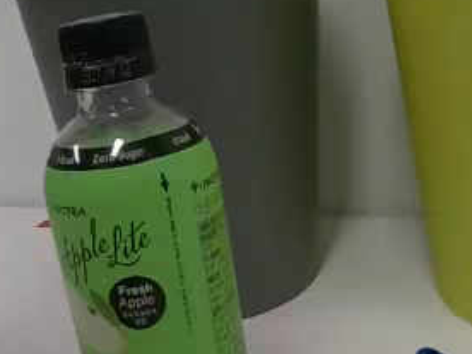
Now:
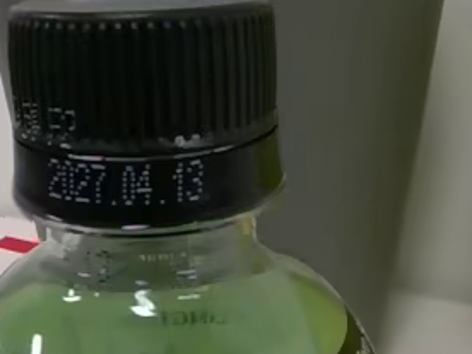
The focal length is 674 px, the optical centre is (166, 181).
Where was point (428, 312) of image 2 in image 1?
[361, 226]
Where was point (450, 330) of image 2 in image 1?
[375, 235]
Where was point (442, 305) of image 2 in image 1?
[371, 221]
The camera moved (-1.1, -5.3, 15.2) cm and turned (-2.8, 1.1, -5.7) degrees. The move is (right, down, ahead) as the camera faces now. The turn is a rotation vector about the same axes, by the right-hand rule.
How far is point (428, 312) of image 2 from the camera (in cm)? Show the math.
In image 1: (361, 226)
Lens distortion: small
Without the rotation = (361, 226) rotated by (2.8, -1.1, 5.7) degrees = (343, 211)
Parallax in y = 211 - 312 = -101 px
Pixels from centre = 211 - 181 = 30 px
Depth = (focal length · move down - pixels from centre · move ahead) / parallax = (674 · (-5.3) - 30 · 15.2) / (-101) = (-3572.2 - 456) / (-101) = -4028.2 / (-101) = 39.9 cm
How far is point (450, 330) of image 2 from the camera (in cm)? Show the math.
In image 1: (375, 235)
Lens distortion: small
Without the rotation = (375, 235) rotated by (2.8, -1.1, 5.7) degrees = (356, 221)
Parallax in y = 221 - 330 = -109 px
Pixels from centre = 221 - 181 = 40 px
Depth = (focal length · move down - pixels from centre · move ahead) / parallax = (674 · (-5.3) - 40 · 15.2) / (-109) = (-3572.2 - 608) / (-109) = -4180.2 / (-109) = 38.4 cm
